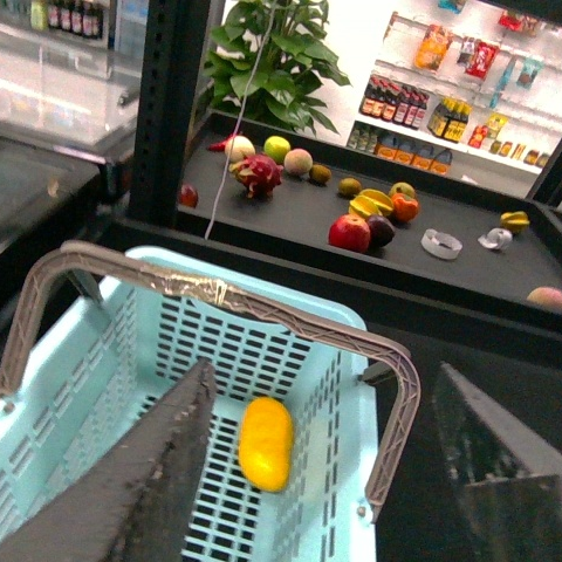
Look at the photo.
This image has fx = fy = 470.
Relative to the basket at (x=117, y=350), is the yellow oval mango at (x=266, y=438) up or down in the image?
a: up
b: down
b: down
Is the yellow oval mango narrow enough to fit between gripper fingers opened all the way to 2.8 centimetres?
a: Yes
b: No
b: No
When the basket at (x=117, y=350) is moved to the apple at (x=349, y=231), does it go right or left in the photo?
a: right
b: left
a: right
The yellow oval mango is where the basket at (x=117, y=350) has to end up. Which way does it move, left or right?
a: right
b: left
a: right
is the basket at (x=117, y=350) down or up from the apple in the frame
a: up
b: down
b: down
